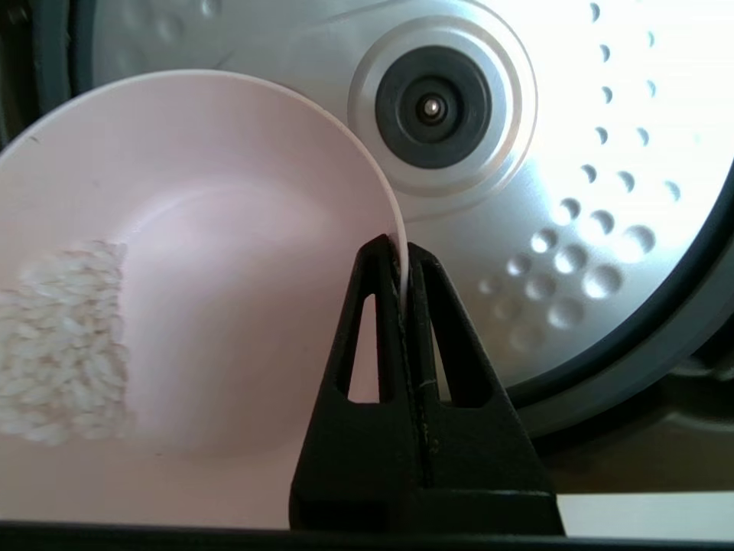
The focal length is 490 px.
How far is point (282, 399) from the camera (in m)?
0.180
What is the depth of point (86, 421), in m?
0.169
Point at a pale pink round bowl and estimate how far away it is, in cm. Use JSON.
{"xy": [191, 165], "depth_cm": 17.4}
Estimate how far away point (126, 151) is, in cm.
16.4
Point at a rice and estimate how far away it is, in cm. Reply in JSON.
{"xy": [41, 357], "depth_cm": 16.3}
